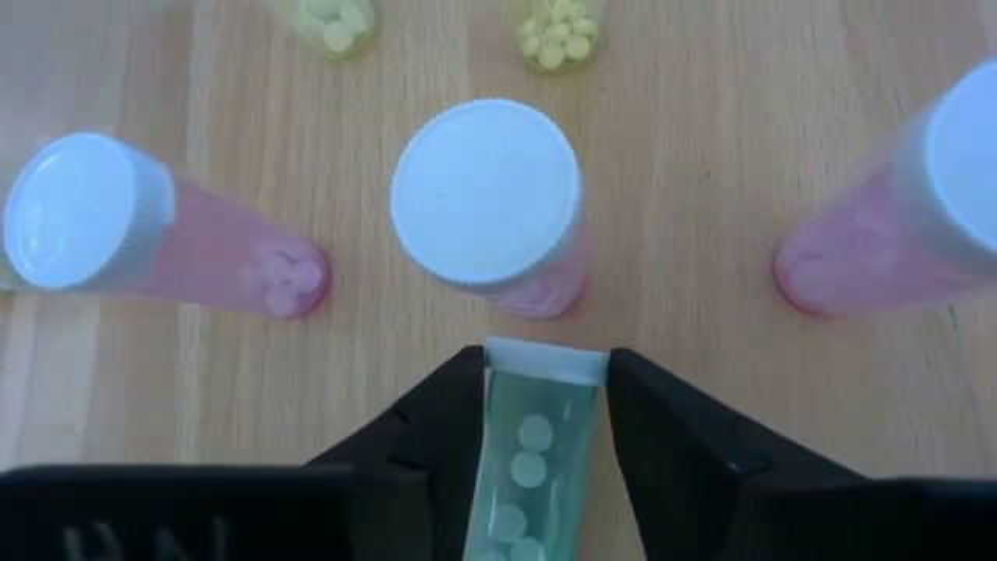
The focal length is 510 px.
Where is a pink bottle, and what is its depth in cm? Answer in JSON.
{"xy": [491, 204], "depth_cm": 6.7}
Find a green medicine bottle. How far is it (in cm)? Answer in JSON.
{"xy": [530, 469], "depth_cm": 10.4}
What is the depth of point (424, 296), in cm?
13.1
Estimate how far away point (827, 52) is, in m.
0.120
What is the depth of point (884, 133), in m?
0.115
